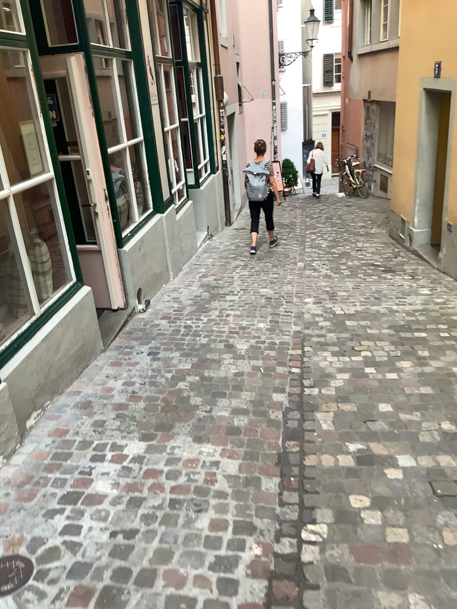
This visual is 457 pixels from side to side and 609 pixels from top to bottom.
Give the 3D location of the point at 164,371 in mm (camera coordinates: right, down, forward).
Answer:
(-424, 492, 3393)

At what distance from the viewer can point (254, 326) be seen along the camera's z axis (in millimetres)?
4180

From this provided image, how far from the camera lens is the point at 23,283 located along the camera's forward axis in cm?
310

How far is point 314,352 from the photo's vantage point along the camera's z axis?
367 cm

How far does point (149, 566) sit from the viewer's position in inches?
71.3

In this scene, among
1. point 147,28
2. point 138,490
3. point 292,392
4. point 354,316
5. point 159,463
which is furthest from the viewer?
point 147,28

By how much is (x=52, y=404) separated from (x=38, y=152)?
4.93 feet

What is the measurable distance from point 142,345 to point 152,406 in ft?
3.15

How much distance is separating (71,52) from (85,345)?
2073 millimetres

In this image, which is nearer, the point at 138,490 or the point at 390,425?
the point at 138,490

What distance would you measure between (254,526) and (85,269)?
299cm

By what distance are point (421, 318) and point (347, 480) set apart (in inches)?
92.9

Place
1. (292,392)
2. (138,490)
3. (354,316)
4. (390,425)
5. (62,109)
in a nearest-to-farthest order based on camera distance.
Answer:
(138,490) → (390,425) → (292,392) → (62,109) → (354,316)

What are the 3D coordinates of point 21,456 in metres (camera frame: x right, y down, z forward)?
(-0.99, 0.77, 2.44)

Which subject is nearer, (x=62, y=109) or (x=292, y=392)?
(x=292, y=392)

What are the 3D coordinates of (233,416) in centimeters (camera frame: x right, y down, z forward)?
(3, 66, 284)

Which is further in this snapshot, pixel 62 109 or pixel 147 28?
pixel 147 28

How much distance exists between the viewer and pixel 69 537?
1.95 meters

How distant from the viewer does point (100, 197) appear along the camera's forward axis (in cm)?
418

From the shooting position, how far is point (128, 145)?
186 inches

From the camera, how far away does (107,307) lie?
4.47 meters

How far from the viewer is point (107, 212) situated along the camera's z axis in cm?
429

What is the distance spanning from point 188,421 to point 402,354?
167 cm
